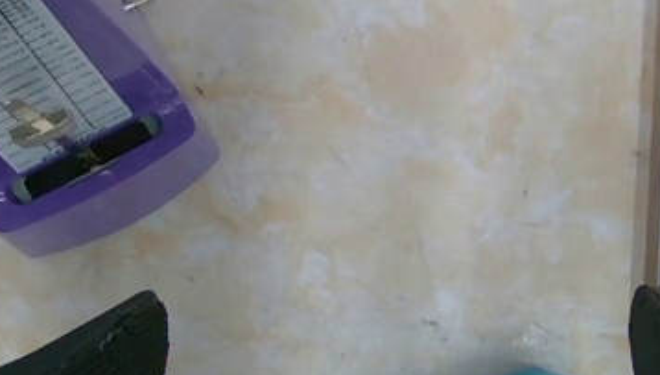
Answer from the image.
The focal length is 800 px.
Query: Of the point at 332,95 and the point at 59,63, which one is farther from the camera?
Result: Between the point at 332,95 and the point at 59,63, the one that lies farther from the camera is the point at 332,95.
Query: Work out how far the point at 262,320 is from the camera's viewpoint. (Unit: m)
Result: The point at 262,320 lies at roughly 0.358 m from the camera.
Query: At what distance from the camera does the point at 518,213 appear? (Unit: m)
Result: The range from the camera to the point at 518,213 is 0.379 m.
Query: How much distance separates the camera from the point at 629,36? (Unit: m)
Result: From the viewpoint of this photo, the point at 629,36 is 0.394 m away.
Query: What is the true 3D distance from the point at 596,241 to the point at 332,95? (Unit: m)
Result: Between the point at 596,241 and the point at 332,95, the distance is 0.147 m.
Query: At what distance from the camera does the point at 264,180 appear? (Unit: m)
Result: The distance between the lens and the point at 264,180 is 0.363 m.
